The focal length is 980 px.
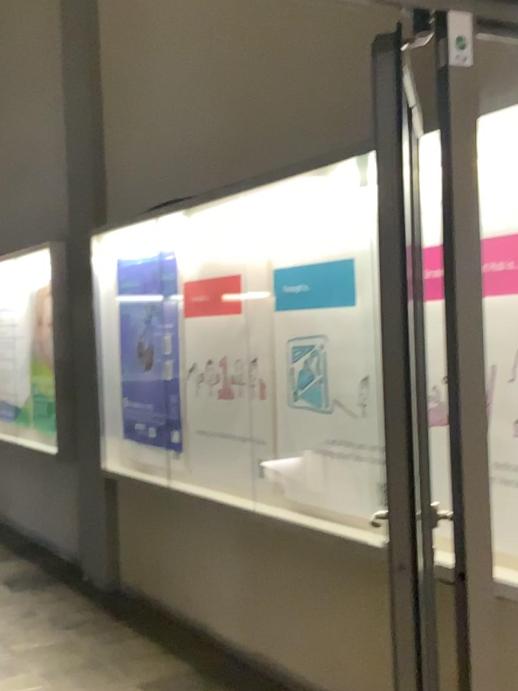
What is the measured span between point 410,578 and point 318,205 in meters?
2.30

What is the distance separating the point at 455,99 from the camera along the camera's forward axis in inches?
70.2

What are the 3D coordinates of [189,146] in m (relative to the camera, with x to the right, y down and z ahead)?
(-0.35, -0.99, 4.89)

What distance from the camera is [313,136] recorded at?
3.99 m

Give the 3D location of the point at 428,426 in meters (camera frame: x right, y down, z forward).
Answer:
(0.40, 0.19, 2.37)

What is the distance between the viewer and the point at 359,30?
3.79m

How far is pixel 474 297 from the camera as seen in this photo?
5.52ft

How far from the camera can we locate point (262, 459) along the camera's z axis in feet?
14.5

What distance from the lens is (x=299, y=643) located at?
4.25 m

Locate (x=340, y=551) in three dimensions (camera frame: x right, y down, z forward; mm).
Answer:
(322, 810, 3897)

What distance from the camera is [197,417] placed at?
492cm

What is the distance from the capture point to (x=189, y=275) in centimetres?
495

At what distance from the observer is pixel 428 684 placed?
6.02 ft

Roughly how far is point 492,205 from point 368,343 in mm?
903
